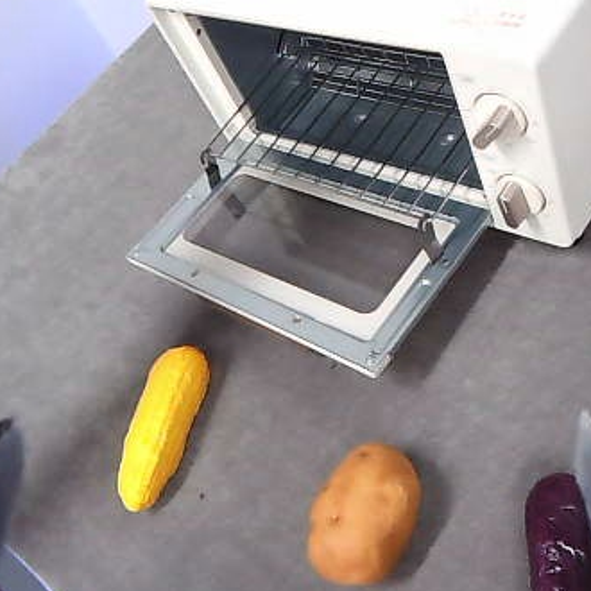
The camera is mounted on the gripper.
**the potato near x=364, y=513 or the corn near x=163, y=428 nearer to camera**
the potato

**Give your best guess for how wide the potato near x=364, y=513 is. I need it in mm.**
around 66 mm

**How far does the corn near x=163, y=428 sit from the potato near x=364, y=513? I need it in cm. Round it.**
around 19 cm

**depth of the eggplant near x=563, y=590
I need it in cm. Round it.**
around 44 cm

